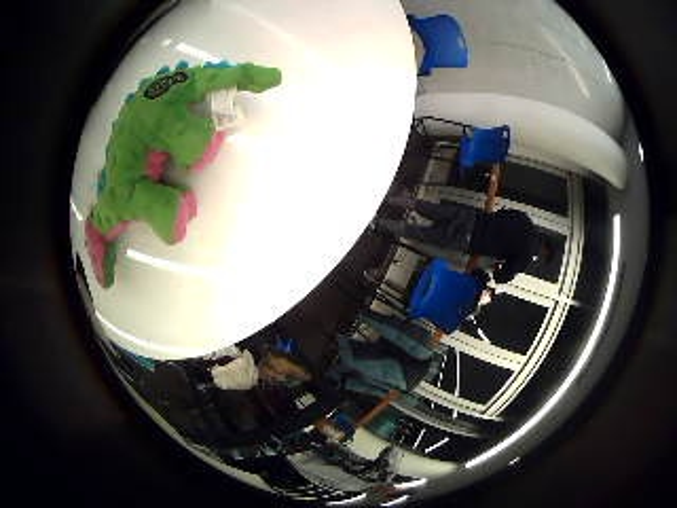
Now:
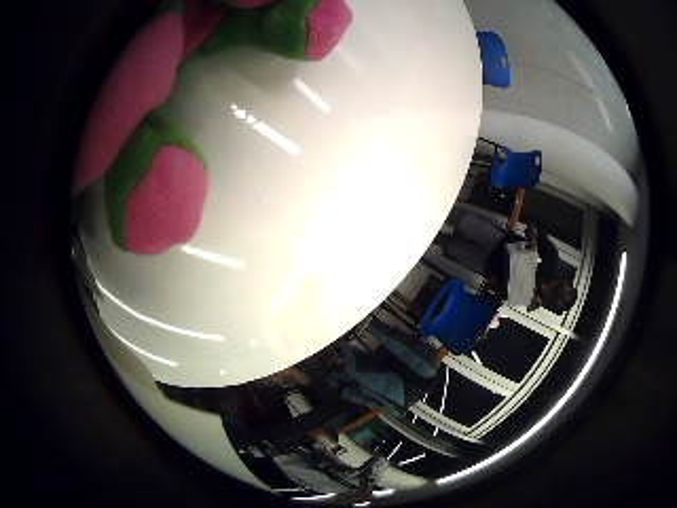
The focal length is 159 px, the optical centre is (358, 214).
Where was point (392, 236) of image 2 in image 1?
[308, 221]
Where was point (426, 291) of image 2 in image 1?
[414, 275]
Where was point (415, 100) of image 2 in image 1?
[303, 117]
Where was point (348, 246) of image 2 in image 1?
[266, 231]
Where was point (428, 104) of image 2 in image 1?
[320, 114]
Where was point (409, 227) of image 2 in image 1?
[327, 213]
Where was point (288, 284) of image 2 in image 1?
[230, 257]
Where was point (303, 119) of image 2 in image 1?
[217, 161]
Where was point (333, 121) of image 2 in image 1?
[234, 156]
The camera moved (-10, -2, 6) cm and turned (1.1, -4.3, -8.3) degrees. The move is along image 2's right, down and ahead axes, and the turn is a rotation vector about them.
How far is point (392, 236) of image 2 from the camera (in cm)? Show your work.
Same point in image 1: (308, 221)
Lens distortion: small
Without the rotation = (308, 221) rotated by (-1.1, 4.3, 8.3) degrees = (320, 218)
Parallax in x = 320 - 392 = -72 px
Pixels from centre = 320 - 358 = -38 px
Depth = (focal length * move right - pixels from centre * move ahead) / parallax = (159 * (-10) - (-38) * 6) / (-72) = (-1590 - (-228)) / (-72) = -1362 / (-72) = 18.9 cm
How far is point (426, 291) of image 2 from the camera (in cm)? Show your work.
Same point in image 1: (414, 275)
Lens distortion: too large to triangulate
Depth by eye: about 207.3 cm
